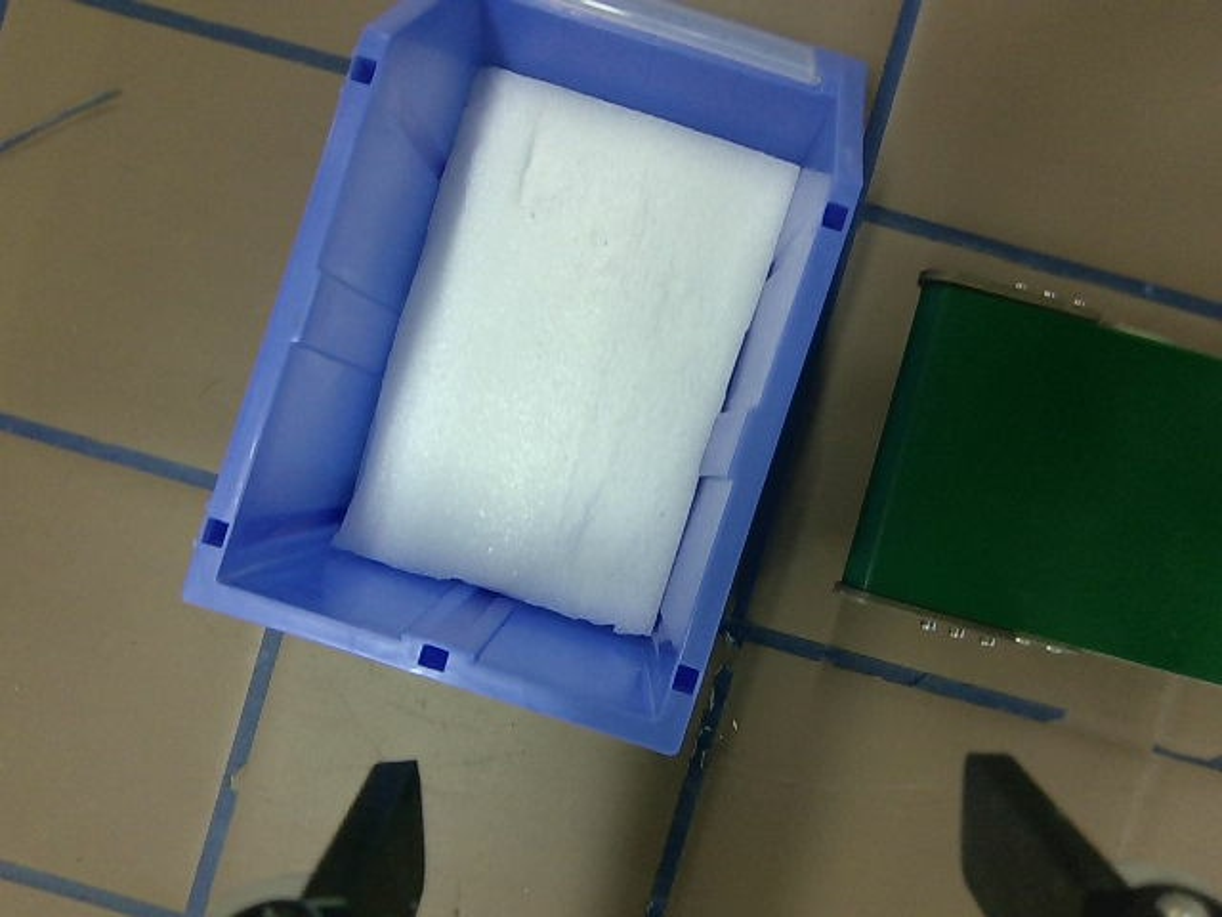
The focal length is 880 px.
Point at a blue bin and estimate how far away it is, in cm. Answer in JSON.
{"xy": [778, 96], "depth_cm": 42.3}
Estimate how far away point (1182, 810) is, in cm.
48.0
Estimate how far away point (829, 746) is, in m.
0.48
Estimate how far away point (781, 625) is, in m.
0.48
